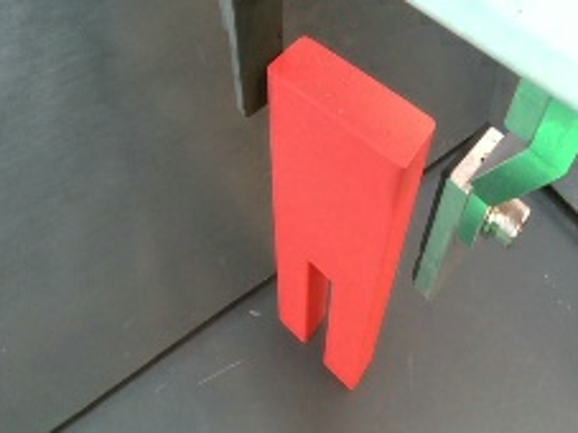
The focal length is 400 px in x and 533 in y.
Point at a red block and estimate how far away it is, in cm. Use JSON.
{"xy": [350, 154], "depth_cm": 15.1}
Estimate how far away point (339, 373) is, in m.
0.250
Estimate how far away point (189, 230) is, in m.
0.254
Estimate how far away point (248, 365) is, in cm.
26.1
